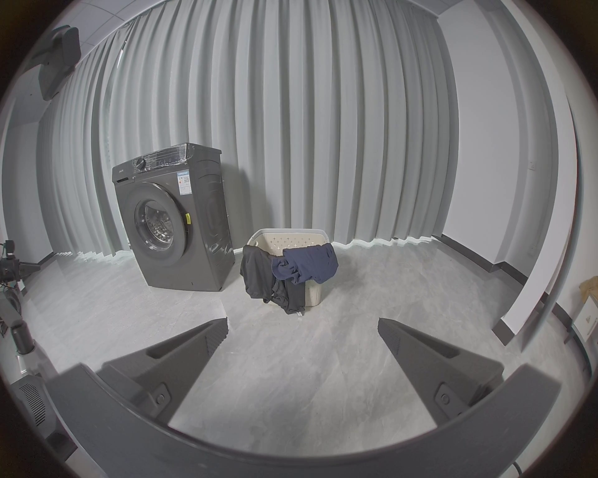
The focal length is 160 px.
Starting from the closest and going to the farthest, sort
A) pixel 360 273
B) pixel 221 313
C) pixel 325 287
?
pixel 221 313
pixel 325 287
pixel 360 273

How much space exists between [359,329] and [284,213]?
39.12 inches

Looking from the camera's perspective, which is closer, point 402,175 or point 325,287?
point 325,287

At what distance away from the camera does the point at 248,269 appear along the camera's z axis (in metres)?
0.67

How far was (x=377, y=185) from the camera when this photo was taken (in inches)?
50.39

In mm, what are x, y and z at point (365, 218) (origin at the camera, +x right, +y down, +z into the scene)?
(616, -190, 1434)

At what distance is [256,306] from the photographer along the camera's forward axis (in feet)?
2.73

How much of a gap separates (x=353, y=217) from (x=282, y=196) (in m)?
0.66

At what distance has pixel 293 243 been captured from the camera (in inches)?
37.06

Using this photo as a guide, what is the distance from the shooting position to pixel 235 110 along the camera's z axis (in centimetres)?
100.3

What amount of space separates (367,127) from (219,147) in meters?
1.19

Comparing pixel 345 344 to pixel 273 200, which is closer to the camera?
pixel 345 344

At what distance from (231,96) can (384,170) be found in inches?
55.11

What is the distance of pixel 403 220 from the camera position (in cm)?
145.3

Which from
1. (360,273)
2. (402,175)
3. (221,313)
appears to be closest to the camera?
(221,313)

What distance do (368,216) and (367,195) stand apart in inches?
7.67

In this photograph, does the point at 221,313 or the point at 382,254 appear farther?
the point at 382,254

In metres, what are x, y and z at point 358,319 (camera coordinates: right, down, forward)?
(0.296, 0.406, 0.734)

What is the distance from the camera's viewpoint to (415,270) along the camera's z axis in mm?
1087

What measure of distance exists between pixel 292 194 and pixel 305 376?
120.9cm

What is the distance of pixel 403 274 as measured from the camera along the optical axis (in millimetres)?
1055

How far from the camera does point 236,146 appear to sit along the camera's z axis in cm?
112.7

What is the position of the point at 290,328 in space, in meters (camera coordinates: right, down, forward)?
(-0.042, 0.426, 0.705)
